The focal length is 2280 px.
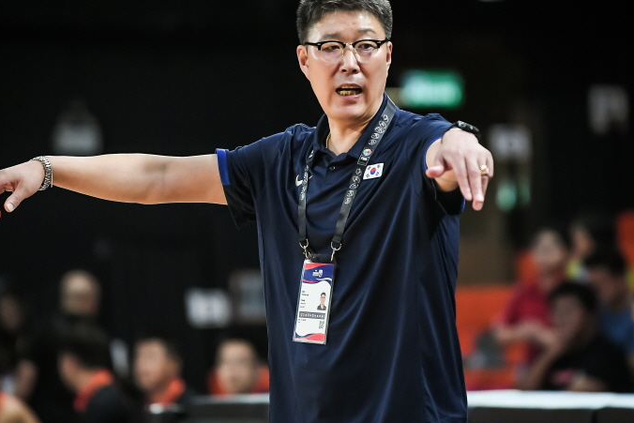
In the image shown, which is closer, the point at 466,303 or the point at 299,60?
the point at 299,60

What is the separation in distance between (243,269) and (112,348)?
19.9 ft

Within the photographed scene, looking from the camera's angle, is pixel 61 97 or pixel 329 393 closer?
pixel 329 393

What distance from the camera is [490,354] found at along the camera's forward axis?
50.2 ft

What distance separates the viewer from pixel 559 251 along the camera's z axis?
1333cm

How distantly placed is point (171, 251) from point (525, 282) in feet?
15.7

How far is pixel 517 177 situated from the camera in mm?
28789

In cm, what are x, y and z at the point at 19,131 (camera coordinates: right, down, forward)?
(-275, -74, 2100)

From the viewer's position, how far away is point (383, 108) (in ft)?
14.4

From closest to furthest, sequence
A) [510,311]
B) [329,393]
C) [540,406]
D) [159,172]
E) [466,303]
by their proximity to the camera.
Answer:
[329,393] → [159,172] → [540,406] → [510,311] → [466,303]

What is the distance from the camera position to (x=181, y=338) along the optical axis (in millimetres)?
16676

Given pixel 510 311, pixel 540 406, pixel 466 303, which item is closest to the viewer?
pixel 540 406

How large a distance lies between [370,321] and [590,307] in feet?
22.3

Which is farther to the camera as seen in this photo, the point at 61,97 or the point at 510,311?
the point at 61,97

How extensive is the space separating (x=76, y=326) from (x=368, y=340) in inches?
360

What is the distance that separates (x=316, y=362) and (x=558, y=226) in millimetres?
11532

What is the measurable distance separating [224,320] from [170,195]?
13.3 metres

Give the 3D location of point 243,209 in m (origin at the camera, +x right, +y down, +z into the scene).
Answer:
(-0.15, 0.00, 4.79)

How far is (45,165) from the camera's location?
15.3 feet

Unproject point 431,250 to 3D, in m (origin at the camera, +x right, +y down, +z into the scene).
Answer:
(0.21, 0.07, 4.09)

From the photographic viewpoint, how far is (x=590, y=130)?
2664cm

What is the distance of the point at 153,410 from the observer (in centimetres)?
800

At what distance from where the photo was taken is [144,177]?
4.76 meters
